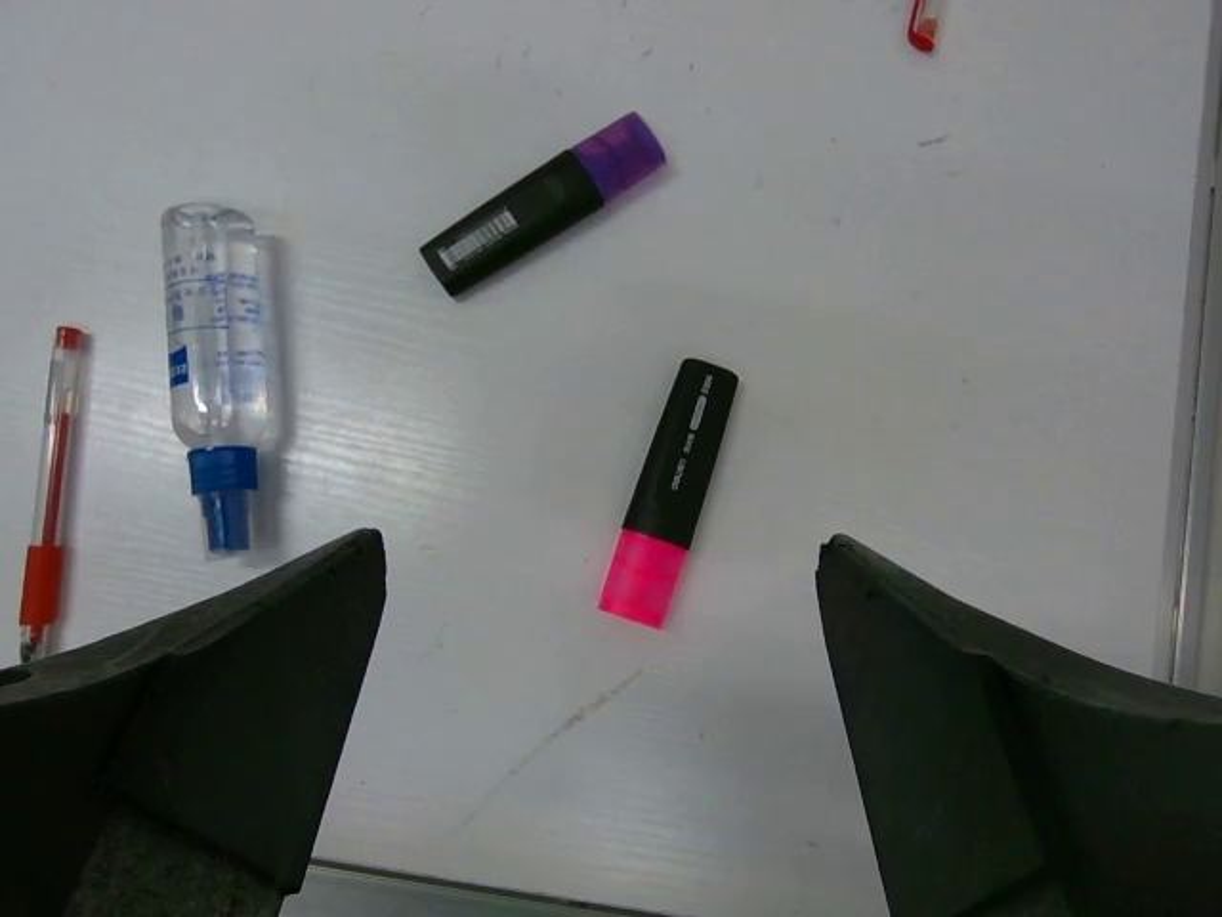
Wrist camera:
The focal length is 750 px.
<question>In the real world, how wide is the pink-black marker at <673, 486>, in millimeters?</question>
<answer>26 mm</answer>
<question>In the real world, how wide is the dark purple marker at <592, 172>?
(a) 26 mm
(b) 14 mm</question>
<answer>(a)</answer>
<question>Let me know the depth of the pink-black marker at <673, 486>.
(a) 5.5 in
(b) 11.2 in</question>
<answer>(b)</answer>
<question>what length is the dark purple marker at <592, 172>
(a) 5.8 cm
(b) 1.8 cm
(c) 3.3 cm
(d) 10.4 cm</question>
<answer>(d)</answer>
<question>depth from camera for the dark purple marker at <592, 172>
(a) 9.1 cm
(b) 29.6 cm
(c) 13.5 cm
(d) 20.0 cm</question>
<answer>(b)</answer>
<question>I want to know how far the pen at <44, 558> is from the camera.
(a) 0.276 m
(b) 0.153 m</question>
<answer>(a)</answer>
